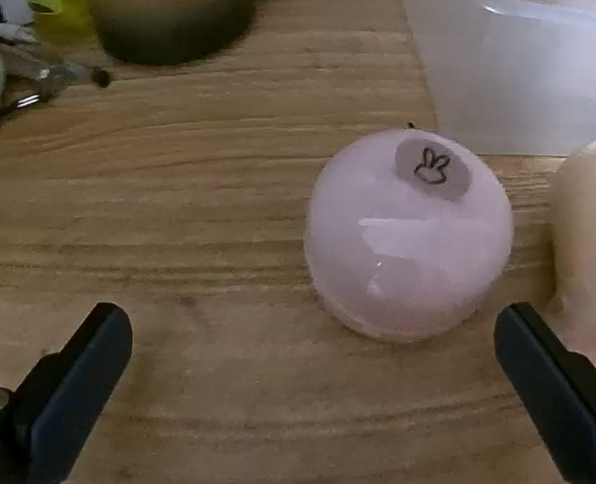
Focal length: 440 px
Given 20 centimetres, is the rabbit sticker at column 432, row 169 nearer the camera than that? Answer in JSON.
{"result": true}
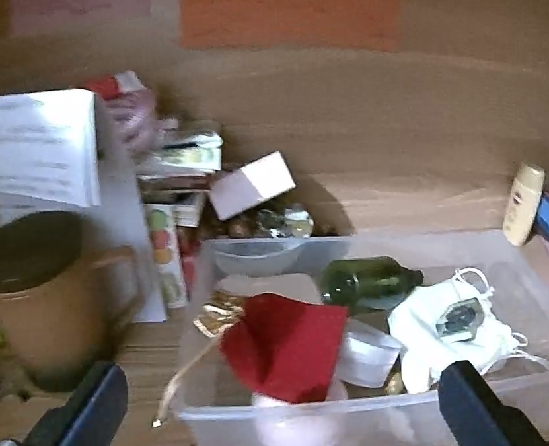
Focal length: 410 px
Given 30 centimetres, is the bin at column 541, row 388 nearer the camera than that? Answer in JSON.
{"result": true}
